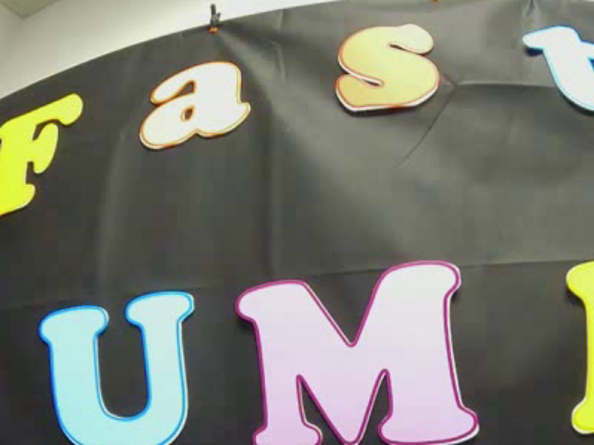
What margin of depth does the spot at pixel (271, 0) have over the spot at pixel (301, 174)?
21.5 centimeters
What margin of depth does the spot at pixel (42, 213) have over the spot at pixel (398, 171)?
14.2 centimeters
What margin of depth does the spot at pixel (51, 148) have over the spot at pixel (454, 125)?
18.3 centimeters
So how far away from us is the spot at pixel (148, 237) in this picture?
83.5 centimeters
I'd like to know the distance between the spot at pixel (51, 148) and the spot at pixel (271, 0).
59.3 centimeters
